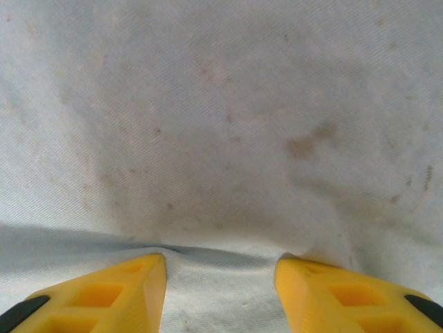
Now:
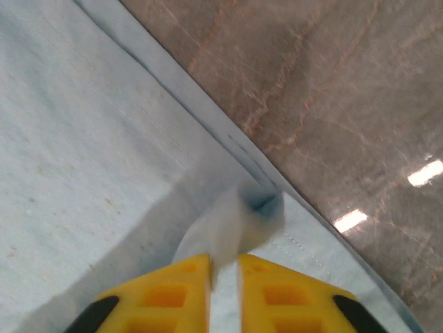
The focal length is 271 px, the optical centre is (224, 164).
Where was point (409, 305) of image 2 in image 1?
out of view
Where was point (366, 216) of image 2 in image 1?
out of view
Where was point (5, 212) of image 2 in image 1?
out of view
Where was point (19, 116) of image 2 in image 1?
out of view
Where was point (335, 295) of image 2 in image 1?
on the gripper
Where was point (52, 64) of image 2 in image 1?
out of view
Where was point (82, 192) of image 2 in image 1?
out of view
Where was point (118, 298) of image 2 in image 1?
on the gripper
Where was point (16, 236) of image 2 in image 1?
out of view
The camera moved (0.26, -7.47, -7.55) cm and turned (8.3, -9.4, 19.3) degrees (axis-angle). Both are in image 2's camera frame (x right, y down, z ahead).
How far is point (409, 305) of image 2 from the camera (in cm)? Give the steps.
Same point in image 1: out of view, so can't triangulate
Depth ≈ 12.9 cm
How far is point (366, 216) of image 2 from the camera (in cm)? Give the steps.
Same point in image 1: out of view, so can't triangulate
Depth ≈ 11.6 cm
